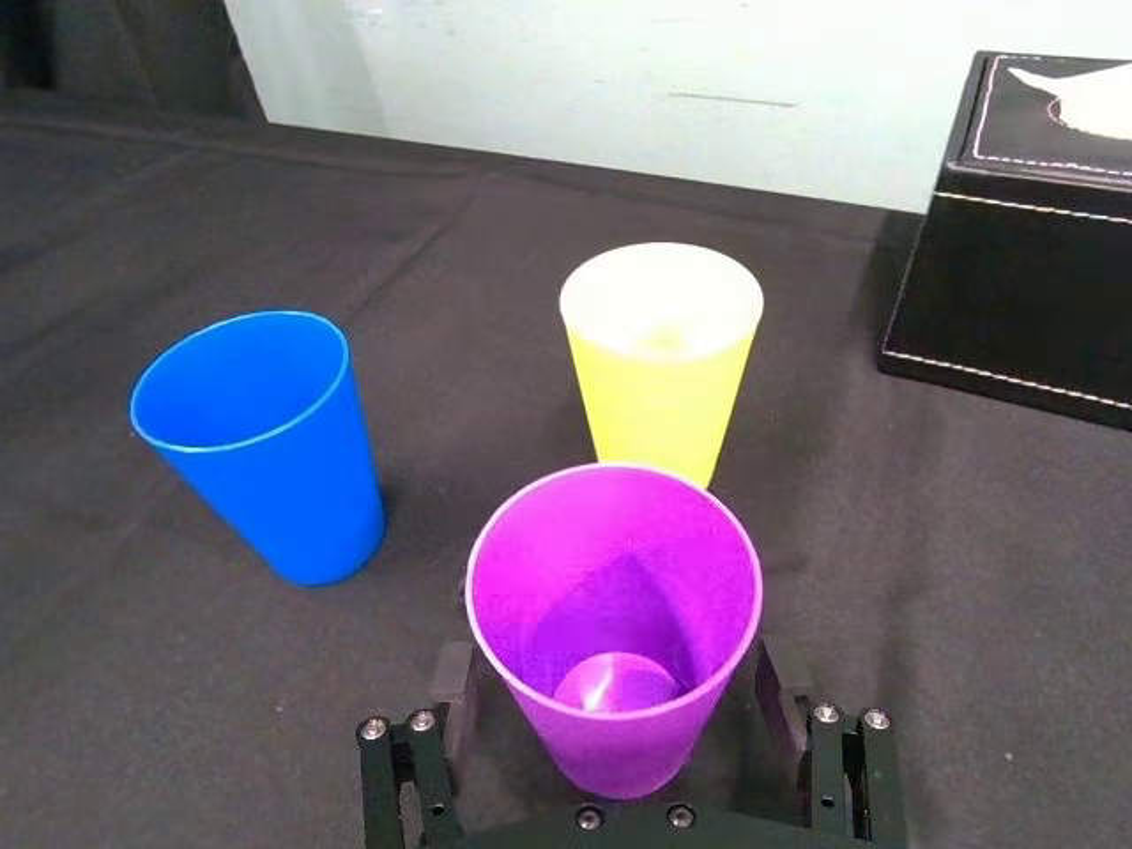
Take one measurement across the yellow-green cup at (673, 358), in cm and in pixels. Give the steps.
Actual size ≈ 5.5 cm
Edge pixels: (569, 332), (740, 376)
Apparent size = √((740 - 569)² + (376 - 332)²) = 177 px
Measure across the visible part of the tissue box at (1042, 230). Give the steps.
Actual size ≈ 14.5 cm
Edge pixels: (1003, 398), (1082, 59)
Apparent size = √((1082 - 1003)² + (398 - 59)²) = 348 px
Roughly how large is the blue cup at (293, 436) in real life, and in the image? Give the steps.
Actual size ≈ 9.0 cm
Edge pixels: (191, 334), (382, 526)
Apparent size = √((382 - 191)² + (526 - 334)²) = 271 px
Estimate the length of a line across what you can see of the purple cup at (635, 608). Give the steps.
Actual size ≈ 6.2 cm
Edge pixels: (512, 690), (746, 536)
Apparent size = √((746 - 512)² + (690 - 536)²) = 280 px
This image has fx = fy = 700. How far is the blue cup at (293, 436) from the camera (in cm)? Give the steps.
Distance from the camera = focal length · actual size / apparent size = 700 · 9.0 / 271 = 23.2 cm
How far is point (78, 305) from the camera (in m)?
0.395
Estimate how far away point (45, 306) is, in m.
0.396
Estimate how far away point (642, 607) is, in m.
0.204
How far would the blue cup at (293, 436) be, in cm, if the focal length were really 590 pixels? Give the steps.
Distance from the camera = focal length · actual size / apparent size = 590 · 9.0 / 271 = 19.6 cm
